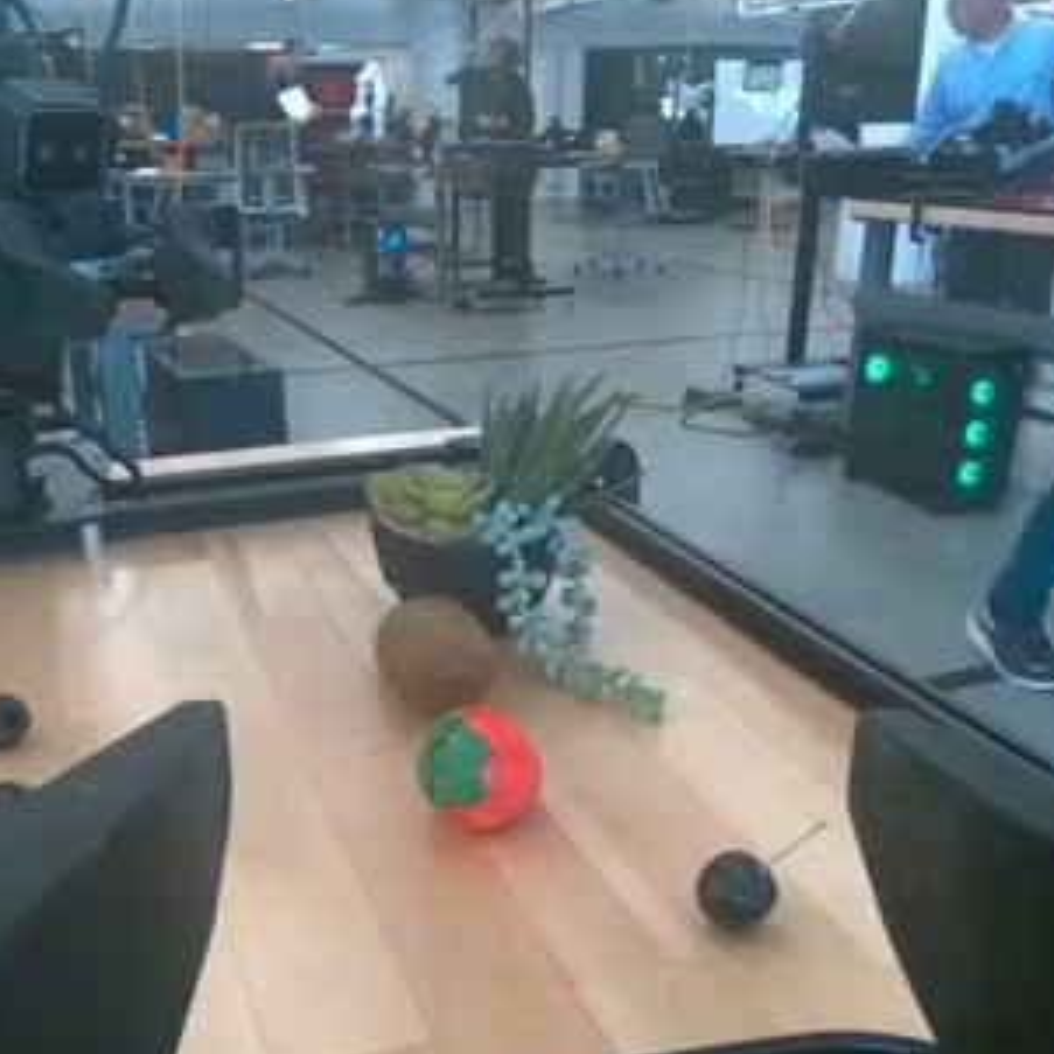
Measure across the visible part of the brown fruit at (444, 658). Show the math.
Physical size ≈ 5.0 cm
Edge pixels: (379, 658), (495, 658)
Apparent size = 495 - 379 = 116 px
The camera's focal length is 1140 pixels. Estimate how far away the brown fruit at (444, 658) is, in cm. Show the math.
Depth = focal length × physical size / apparent size = 1140 × 5.0 / 116 = 49.1 cm
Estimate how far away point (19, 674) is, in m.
0.556
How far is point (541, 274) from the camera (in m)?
4.427
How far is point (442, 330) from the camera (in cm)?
433.8
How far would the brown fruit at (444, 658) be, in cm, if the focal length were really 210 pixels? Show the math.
Depth = focal length × physical size / apparent size = 210 × 5.0 / 116 = 9.1 cm
